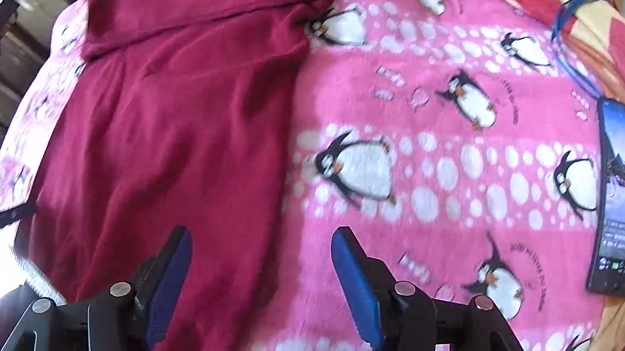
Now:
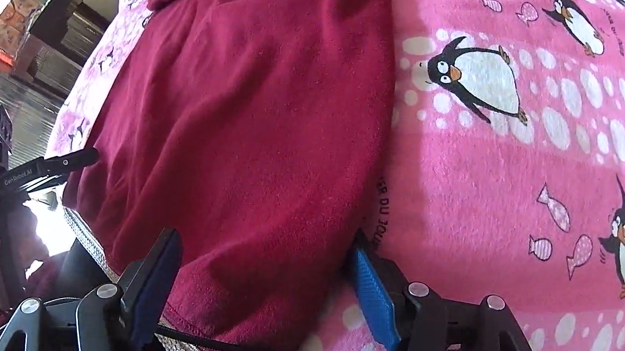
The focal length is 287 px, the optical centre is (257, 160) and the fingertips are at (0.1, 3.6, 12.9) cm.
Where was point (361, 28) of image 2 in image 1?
[264, 126]
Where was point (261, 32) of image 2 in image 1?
[181, 117]
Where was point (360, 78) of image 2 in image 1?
[259, 175]
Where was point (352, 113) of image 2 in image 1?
[251, 205]
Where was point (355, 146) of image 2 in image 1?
[252, 232]
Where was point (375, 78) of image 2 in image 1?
[270, 176]
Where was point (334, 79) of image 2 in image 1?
[239, 173]
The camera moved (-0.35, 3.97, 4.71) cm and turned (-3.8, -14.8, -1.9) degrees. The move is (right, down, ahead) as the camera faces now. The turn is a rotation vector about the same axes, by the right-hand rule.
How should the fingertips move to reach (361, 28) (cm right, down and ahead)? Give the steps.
Same point in image 1: (264, 126)
Lens distortion: too large to triangulate
Depth: about 13.9 cm
Right of the camera: about 5.8 cm
Down from the camera: about -7.3 cm
Offset = (right, down, depth) - fingertips = (5.8, -7.3, 13.9) - (0.1, 3.6, 12.9) = (5.7, -10.9, 1.0) cm
Between the fingers? no
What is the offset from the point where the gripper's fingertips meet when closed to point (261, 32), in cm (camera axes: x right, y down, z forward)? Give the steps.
Same point in image 1: (181, 117)
Lens distortion: too large to triangulate
Depth: about 18.8 cm
Right of the camera: about 0.3 cm
Down from the camera: about -9.0 cm
Offset = (right, down, depth) - fingertips = (0.3, -9.0, 18.8) - (0.1, 3.6, 12.9) = (0.2, -12.6, 5.9) cm
Between the fingers? no
